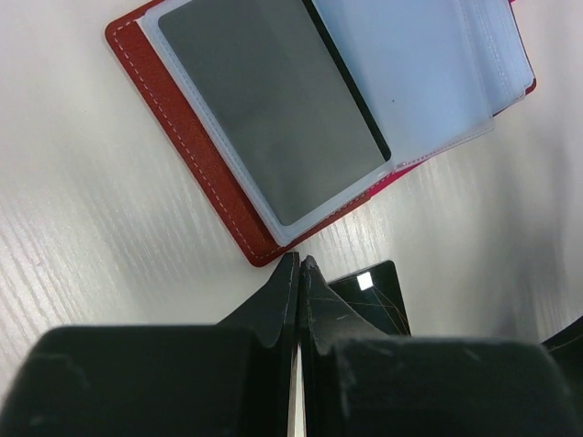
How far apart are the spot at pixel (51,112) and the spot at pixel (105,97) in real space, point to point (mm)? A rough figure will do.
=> 18 mm
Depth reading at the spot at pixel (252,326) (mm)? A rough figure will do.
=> 77 mm
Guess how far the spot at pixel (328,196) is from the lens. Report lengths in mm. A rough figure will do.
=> 141 mm
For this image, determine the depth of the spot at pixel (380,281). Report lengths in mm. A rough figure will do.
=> 165 mm
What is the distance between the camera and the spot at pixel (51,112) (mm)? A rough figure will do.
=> 124 mm
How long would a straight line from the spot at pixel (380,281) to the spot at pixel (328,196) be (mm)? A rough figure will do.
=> 52 mm
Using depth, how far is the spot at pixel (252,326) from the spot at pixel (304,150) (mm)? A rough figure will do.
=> 79 mm
